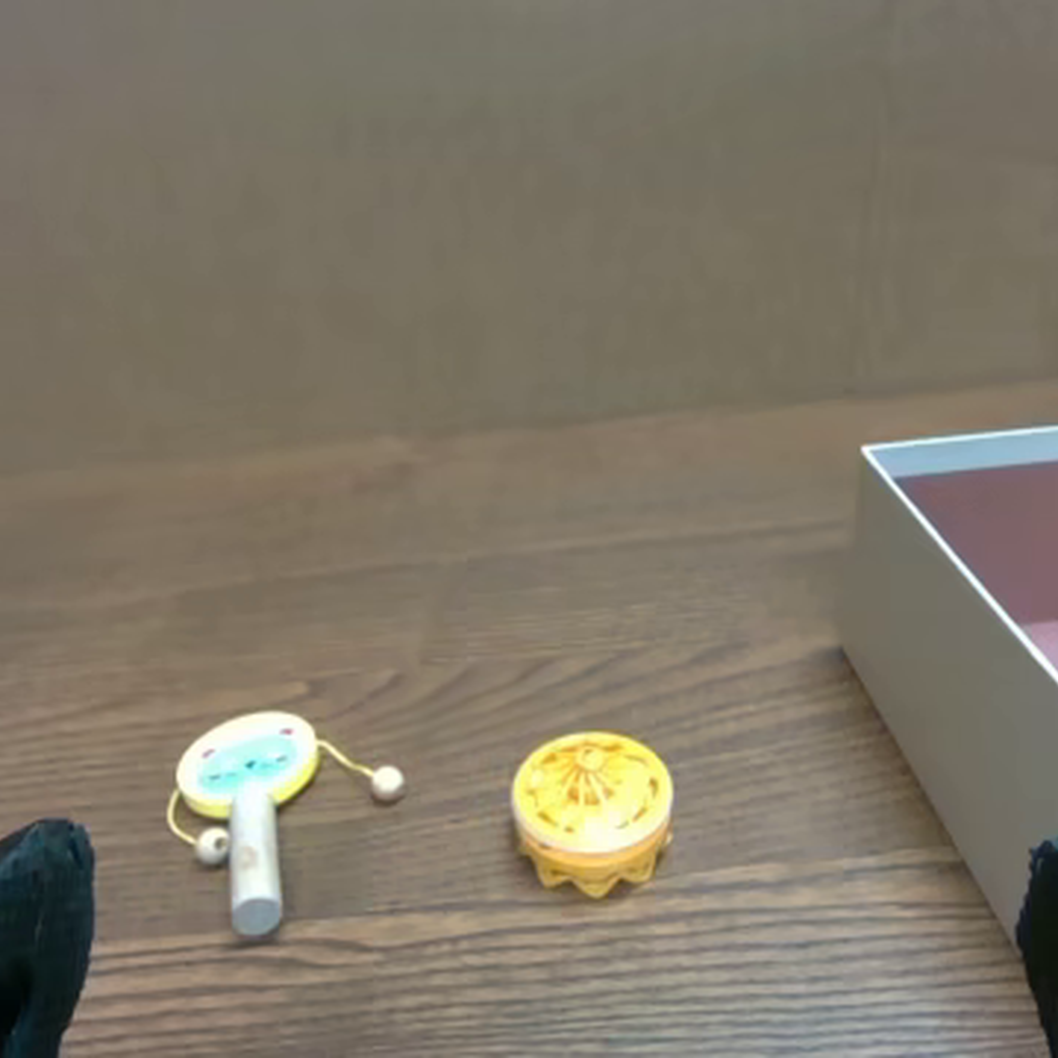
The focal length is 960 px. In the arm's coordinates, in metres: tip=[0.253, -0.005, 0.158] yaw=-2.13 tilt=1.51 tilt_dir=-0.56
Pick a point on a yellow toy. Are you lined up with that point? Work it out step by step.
Yellow toy: at (592, 809)
Going straight down, the gripper lands: below the image
Error right in the image ≈ 0.003 m
Error up in the image ≈ 0.152 m
Image right, in the arm's axes = (cos(yaw), sin(yaw)) = (cos(-2.13), sin(-2.13)) = (-0.531, -0.848)
Image up, in the arm's axes = (-sin(yaw), cos(yaw)) = (0.848, -0.531)
Move = error right × image right + error up × image up = 0.003 × (-0.531, -0.848) + 0.152 × (0.848, -0.531) = (0.127, -0.083) m
New position = tip + move = (0.253, -0.005) + (0.127, -0.083) = (0.380, -0.088) m
Distance to move = √(0.127² + (-0.083)²) = 0.152 m
Lined up (within 0.02 m)? 0.152 ≥ 0.02, so no
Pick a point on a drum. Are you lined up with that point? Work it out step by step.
Drum: at (245, 777)
Going straight down, the gripper lands: below the image
Error right in the image ≈ -0.119 m
Error up in the image ≈ 0.185 m
Image right, in the arm's axes = (cos(yaw), sin(yaw)) = (cos(-2.13), sin(-2.13)) = (-0.531, -0.848)
Image up, in the arm's axes = (-sin(yaw), cos(yaw)) = (0.848, -0.531)
Move = error right × image right + error up × image up = -0.119 × (-0.531, -0.848) + 0.185 × (0.848, -0.531) = (0.220, 0.003) m
New position = tip + move = (0.253, -0.005) + (0.220, 0.003) = (0.473, -0.002) m
Distance to move = √(0.220² + 0.003²) = 0.220 m
Lined up (within 0.02 m)? 0.220 ≥ 0.02, so no
